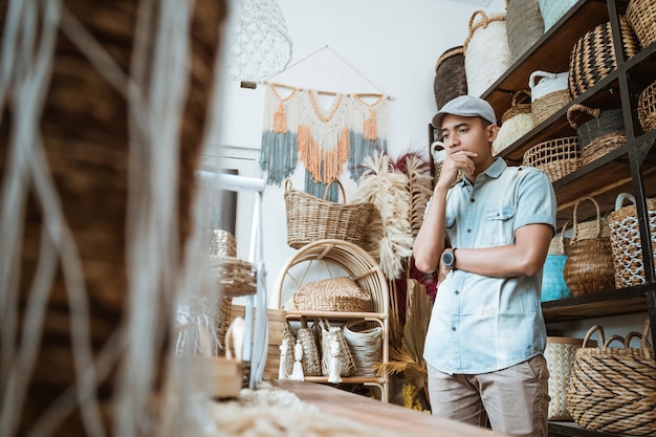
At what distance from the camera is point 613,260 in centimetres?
189

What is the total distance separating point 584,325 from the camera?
2.46 metres

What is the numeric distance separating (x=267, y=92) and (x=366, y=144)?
67 centimetres

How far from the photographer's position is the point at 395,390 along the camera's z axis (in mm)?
2822

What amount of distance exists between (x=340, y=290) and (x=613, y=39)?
5.09 feet

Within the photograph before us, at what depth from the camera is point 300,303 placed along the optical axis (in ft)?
8.37

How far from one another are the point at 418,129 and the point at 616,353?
6.31 ft

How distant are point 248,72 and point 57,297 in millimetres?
1628

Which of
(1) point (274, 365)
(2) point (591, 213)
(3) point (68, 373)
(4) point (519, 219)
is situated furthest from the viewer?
(2) point (591, 213)

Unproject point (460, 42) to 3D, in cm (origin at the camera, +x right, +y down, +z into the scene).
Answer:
(90, -119, 359)

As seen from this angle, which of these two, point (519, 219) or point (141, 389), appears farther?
point (519, 219)

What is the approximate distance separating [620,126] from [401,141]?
149 cm

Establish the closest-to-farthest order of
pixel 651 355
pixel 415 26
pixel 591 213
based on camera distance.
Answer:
1. pixel 651 355
2. pixel 591 213
3. pixel 415 26

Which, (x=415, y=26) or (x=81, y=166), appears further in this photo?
(x=415, y=26)

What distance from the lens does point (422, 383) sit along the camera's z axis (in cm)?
256

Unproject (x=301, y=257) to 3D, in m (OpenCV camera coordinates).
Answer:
(-0.14, 0.21, 2.81)

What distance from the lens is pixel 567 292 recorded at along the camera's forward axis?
7.07ft

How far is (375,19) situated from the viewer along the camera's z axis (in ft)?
11.4

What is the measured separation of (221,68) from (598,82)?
2004 millimetres

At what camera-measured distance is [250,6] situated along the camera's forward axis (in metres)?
1.63

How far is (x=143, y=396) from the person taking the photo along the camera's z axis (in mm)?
214

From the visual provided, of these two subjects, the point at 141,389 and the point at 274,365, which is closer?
the point at 141,389

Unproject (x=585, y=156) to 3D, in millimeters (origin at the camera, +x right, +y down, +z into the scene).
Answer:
(996, -239, 2055)
